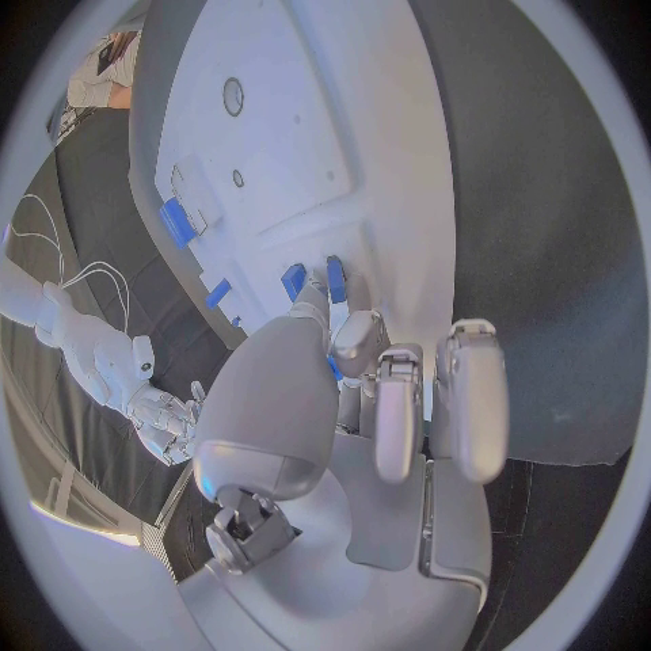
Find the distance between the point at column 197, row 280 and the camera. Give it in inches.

I'd estimate 15.0 inches.

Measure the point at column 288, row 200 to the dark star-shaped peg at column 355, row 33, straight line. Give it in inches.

I'd need a view that shows the dark star-shaped peg, and this one doesn't.

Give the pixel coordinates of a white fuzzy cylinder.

This photo doesn't show any white fuzzy cylinder.

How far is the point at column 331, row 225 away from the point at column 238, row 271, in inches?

Estimated: 6.2 inches.

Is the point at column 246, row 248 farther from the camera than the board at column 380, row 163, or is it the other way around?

I think the point at column 246, row 248.

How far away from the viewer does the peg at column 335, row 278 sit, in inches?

Roughly 4.6 inches.

